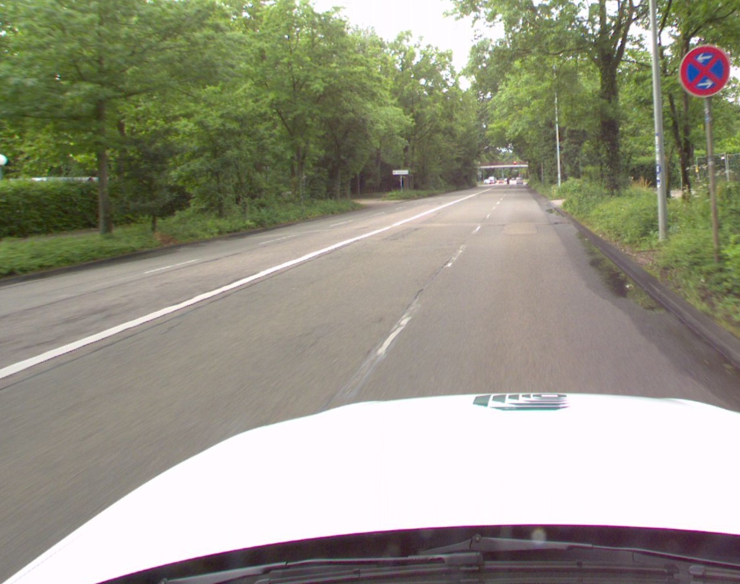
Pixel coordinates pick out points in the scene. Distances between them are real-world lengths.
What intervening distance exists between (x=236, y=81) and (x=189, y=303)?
1416 centimetres

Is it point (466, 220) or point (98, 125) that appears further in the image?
point (466, 220)

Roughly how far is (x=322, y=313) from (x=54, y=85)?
1306 centimetres

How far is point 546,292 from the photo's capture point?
732 cm

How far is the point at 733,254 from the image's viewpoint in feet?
18.0

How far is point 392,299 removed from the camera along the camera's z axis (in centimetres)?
746

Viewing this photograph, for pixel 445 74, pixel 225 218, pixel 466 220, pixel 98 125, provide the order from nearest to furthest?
pixel 98 125 < pixel 466 220 < pixel 225 218 < pixel 445 74

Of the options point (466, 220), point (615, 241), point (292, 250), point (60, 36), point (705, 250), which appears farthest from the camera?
point (466, 220)

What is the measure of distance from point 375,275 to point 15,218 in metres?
21.1

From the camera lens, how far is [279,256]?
1244cm

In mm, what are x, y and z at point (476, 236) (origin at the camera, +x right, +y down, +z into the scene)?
(2710, -1332, 14403)

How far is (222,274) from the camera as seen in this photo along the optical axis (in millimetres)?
10600

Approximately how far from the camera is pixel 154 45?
52.5 ft

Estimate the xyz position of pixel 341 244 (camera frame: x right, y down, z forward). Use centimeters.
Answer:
(-58, -113, 1395)

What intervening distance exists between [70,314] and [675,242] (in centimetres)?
780

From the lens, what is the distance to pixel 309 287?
28.3ft

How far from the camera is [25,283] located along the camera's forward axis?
12.8 meters

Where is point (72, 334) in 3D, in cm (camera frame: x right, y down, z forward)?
(-285, 33, 687)

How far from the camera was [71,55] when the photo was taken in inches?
626

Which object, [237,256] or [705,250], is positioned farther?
[237,256]

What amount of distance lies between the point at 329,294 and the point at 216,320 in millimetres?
1563

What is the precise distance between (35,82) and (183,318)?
34.3 feet
